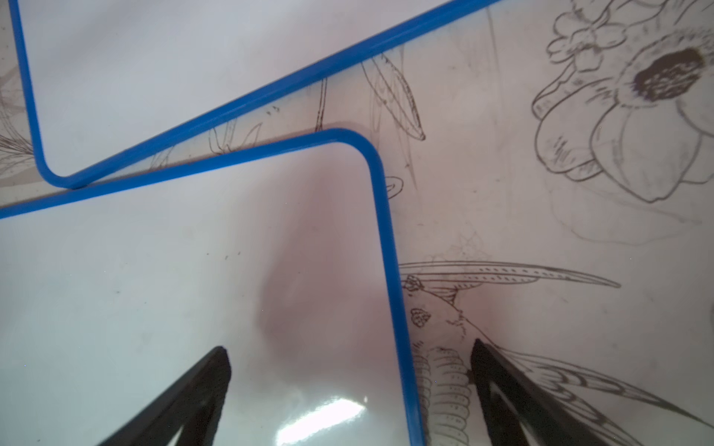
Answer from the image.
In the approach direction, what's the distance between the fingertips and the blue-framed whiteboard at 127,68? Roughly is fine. 9 centimetres
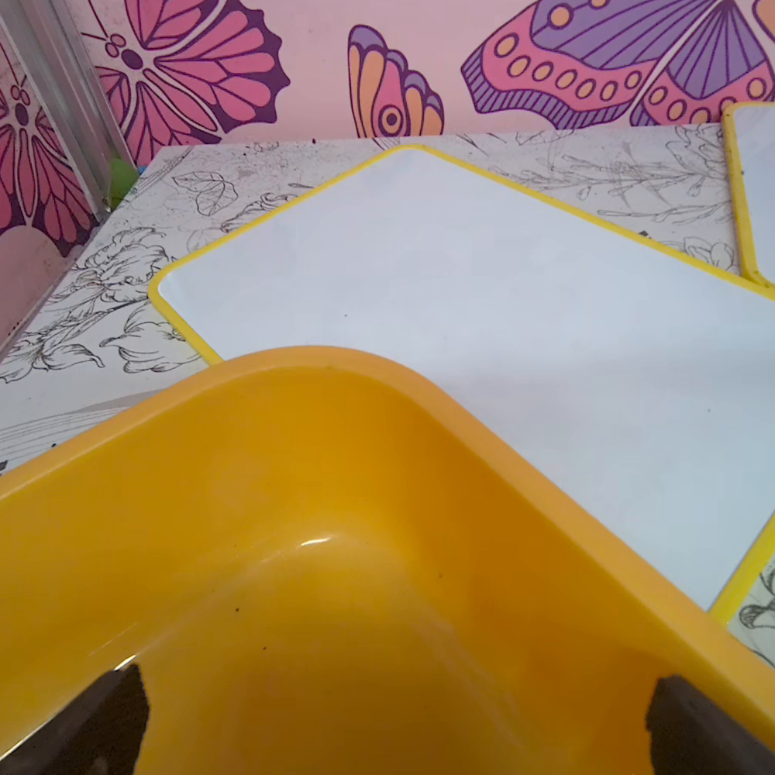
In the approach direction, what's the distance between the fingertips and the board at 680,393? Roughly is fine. 13 centimetres
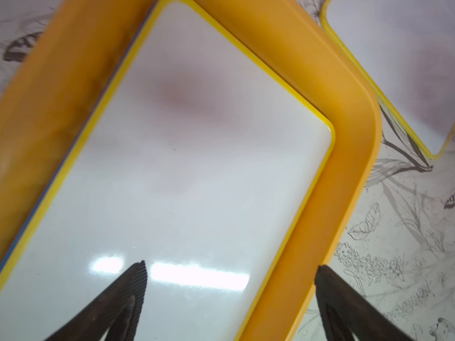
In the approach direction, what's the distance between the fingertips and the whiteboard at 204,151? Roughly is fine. 12 centimetres
